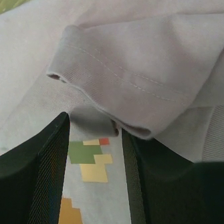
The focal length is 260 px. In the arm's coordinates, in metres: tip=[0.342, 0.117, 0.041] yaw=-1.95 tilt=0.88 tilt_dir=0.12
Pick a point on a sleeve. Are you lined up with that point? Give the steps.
Sleeve: at (156, 69)
Spot straight below the gripper: (103, 115)
Gap right in the image: about 0.035 m
Gap up in the image: about 0.029 m
Image right, in the arm's axes = (cos(yaw), sin(yaw)) = (cos(-1.95), sin(-1.95)) = (-0.370, -0.929)
Image up, in the arm's axes = (-sin(yaw), cos(yaw)) = (0.929, -0.370)
Move = gap right * image right + gap up * image up = 0.035 * (-0.370, -0.929) + 0.029 * (0.929, -0.370) = (0.014, -0.043) m
Target = tip + move = (0.342, 0.117) + (0.014, -0.043) = (0.356, 0.074) m
Distance to move = sqrt(0.014^2 + (-0.043)^2) = 0.045 m
Lined up (within 0.02 m)? 0.045 >= 0.02, so no
